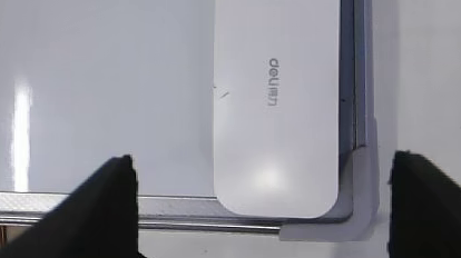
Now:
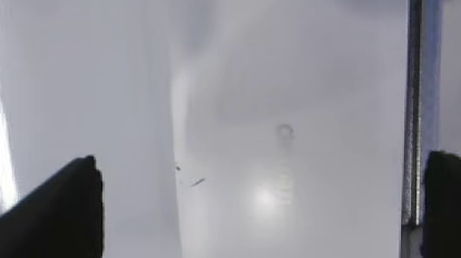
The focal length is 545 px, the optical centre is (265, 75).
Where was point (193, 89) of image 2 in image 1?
[226, 41]
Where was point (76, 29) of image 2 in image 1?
[160, 29]
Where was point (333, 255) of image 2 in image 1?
[299, 139]
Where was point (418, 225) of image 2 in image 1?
[356, 145]
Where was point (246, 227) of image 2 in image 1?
[250, 121]
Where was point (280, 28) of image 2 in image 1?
[273, 9]
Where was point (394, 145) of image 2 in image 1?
[332, 71]
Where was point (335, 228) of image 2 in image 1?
[301, 121]
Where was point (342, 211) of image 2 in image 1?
[304, 111]
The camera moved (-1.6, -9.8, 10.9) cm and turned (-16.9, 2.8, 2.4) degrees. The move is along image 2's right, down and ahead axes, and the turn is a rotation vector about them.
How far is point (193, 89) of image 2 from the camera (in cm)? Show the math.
Match in image 1: (226, 41)
Lens distortion: small
Corrected for the turn = (226, 41) rotated by (16.9, -2.8, -2.4) degrees = (190, -127)
Parallax in y = -127 - 89 = -216 px
Pixels from centre = -127 - 75 = -202 px
Depth = (focal length * move down - pixels from centre * move ahead) / parallax = (545 * (-9.8) - (-202) * 10.9) / (-216) = (-5341 - (-2201.8)) / (-216) = -3139.2 / (-216) = 14.5 cm
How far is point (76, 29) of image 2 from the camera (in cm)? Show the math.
Match in image 1: (160, 29)
Lens distortion: small
Corrected for the turn = (160, 29) rotated by (16.9, -2.8, -2.4) degrees = (118, -138)
Parallax in y = -138 - 29 = -167 px
Pixels from centre = -138 - 75 = -213 px
Depth = (focal length * move down - pixels from centre * move ahead) / parallax = (545 * (-9.8) - (-213) * 10.9) / (-167) = (-5341 - (-2321.7)) / (-167) = -3019.3 / (-167) = 18.1 cm
